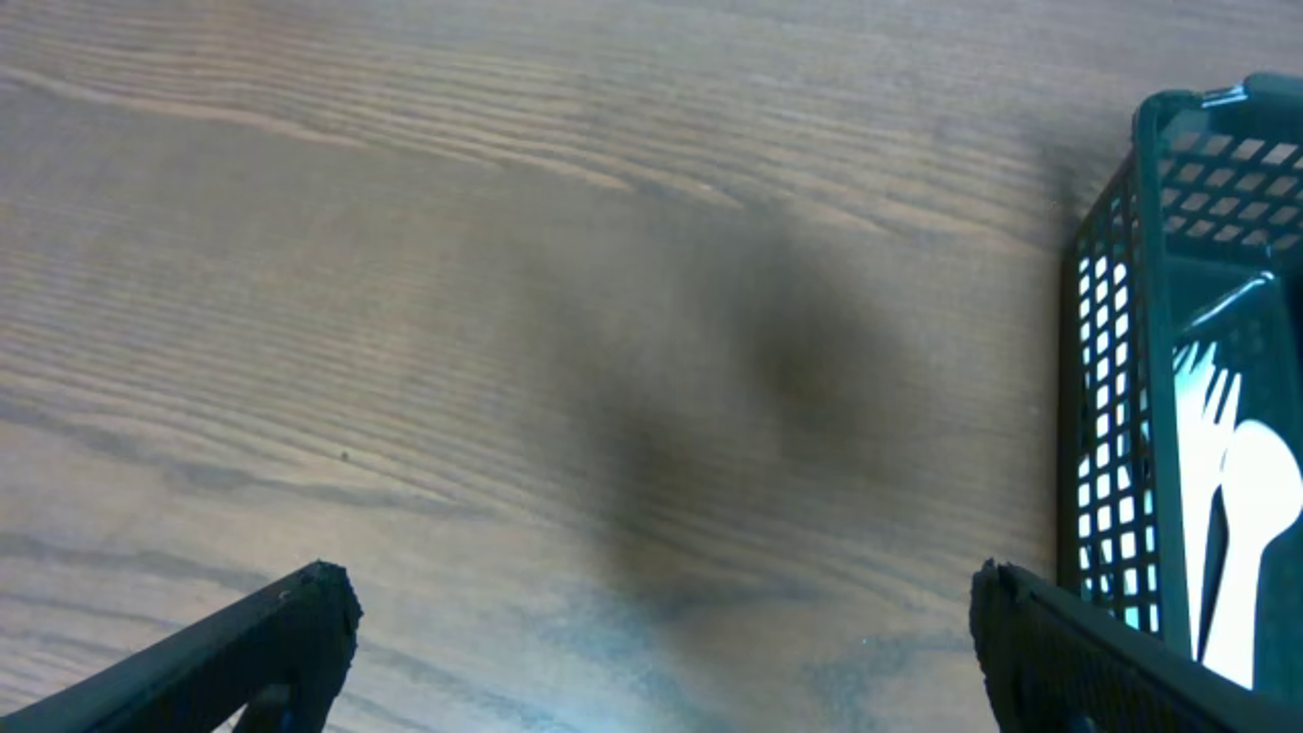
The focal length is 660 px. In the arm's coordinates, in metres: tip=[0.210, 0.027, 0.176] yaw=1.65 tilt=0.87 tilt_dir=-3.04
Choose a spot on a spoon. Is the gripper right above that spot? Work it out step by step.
Spoon: at (1259, 469)
Going straight down, the gripper lands at: (667, 640)
Offset right in the image ≈ 0.253 m
Offset up in the image ≈ 0.068 m
Image right, in the arm's axes = (cos(yaw), sin(yaw)) = (cos(1.65), sin(1.65)) = (-0.079, 0.997)
Image up, in the arm's axes = (-sin(yaw), cos(yaw)) = (-0.997, -0.079)
Move = offset right × image right + offset up × image up = 0.253 × (-0.079, 0.997) + 0.068 × (-0.997, -0.079) = (-0.088, 0.247) m
Goal = tip + move = (0.210, 0.027) + (-0.088, 0.247) = (0.122, 0.274) m
Length of the move = √((-0.088)² + 0.247²) = 0.262 m
Lined up (within 0.02 m)? 0.262 ≥ 0.02, so no
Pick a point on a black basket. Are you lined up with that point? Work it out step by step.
Black basket: at (1183, 265)
Going straight down, the gripper lands at: (667, 640)
Offset right in the image ≈ 0.251 m
Offset up in the image ≈ 0.168 m
Image right, in the arm's axes = (cos(yaw), sin(yaw)) = (cos(1.65), sin(1.65)) = (-0.079, 0.997)
Image up, in the arm's axes = (-sin(yaw), cos(yaw)) = (-0.997, -0.079)
Move = offset right × image right + offset up × image up = 0.251 × (-0.079, 0.997) + 0.168 × (-0.997, -0.079) = (-0.187, 0.237) m
Goal = tip + move = (0.210, 0.027) + (-0.187, 0.237) = (0.023, 0.264) m
Length of the move = √((-0.187)² + 0.237²) = 0.302 m
Lined up (within 0.02 m)? 0.302 ≥ 0.02, so no
